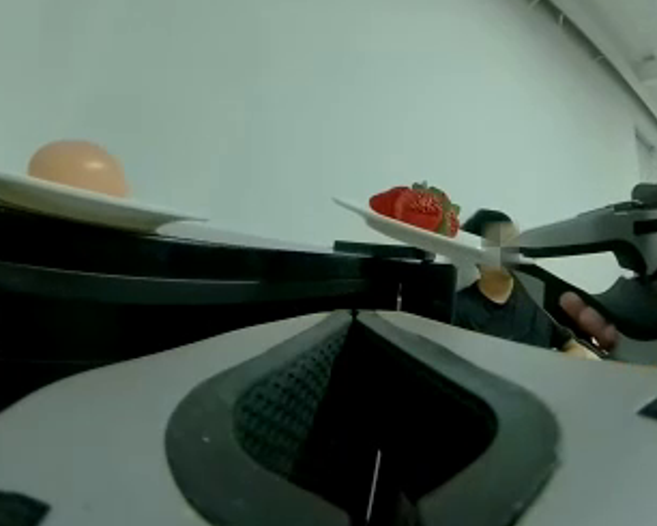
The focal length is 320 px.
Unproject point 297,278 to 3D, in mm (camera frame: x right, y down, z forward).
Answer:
(-21, 10, 227)

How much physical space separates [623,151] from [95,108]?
3.330m

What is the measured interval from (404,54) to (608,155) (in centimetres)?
197.4

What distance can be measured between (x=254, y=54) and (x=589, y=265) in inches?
87.21

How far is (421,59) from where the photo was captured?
1.038 m

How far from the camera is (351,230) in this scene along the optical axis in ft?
3.385

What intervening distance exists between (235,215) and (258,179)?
0.122 metres

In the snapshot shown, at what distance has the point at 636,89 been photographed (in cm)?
189.9

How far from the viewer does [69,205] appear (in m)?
0.113

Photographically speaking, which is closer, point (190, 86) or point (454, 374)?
point (454, 374)

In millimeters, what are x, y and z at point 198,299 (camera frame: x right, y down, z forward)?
(-67, 21, 171)

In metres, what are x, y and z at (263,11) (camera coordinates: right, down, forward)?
(-0.219, -0.749, 0.781)

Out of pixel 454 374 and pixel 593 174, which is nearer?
pixel 454 374

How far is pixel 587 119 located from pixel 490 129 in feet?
3.720

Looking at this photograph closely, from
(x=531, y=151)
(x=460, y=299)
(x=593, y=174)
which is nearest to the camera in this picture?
(x=460, y=299)

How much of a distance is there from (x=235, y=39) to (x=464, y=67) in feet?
3.174

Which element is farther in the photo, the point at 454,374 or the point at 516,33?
the point at 516,33

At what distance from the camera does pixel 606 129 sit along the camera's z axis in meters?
1.787

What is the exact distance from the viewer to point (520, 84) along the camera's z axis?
1.301 m

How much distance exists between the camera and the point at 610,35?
155.7 centimetres

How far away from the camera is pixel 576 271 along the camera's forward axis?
167.7cm

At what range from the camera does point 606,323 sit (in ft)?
0.544

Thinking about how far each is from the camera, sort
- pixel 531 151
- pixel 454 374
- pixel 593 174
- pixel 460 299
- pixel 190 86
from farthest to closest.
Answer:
pixel 593 174
pixel 531 151
pixel 460 299
pixel 190 86
pixel 454 374
